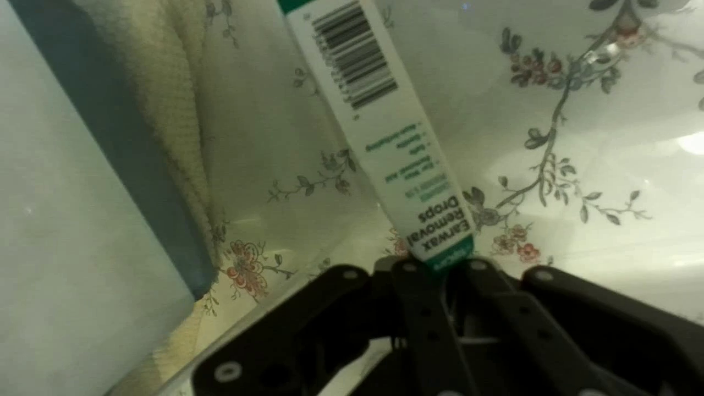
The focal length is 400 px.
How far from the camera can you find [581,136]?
0.541 feet

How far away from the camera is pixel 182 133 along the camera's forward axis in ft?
0.64

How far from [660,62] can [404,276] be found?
123 mm

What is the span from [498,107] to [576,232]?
67 millimetres

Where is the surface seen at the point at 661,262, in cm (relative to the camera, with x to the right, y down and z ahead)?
(13.1, 2.7, 17.3)

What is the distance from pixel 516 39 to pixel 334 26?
0.280ft

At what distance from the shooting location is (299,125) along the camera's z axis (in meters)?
0.20

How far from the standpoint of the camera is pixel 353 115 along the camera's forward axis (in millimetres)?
116

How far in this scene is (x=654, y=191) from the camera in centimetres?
16.3

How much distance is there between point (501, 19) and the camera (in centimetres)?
15.7

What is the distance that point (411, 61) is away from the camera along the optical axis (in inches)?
6.89

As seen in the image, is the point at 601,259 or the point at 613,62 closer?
the point at 613,62

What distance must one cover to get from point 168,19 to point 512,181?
0.16m

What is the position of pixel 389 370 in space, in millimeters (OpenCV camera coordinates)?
(8, 37, 88)

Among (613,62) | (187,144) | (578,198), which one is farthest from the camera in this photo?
(187,144)

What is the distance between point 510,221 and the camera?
189 mm

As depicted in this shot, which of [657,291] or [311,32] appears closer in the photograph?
[311,32]

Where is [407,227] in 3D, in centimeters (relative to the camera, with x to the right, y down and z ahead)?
(1.7, 0.9, 12.8)

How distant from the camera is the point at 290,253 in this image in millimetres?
230

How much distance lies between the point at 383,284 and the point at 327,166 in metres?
0.09

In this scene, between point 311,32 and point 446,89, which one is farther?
point 446,89

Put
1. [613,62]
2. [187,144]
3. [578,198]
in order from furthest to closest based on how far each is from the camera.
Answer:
[187,144], [578,198], [613,62]

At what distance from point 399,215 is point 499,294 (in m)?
0.04
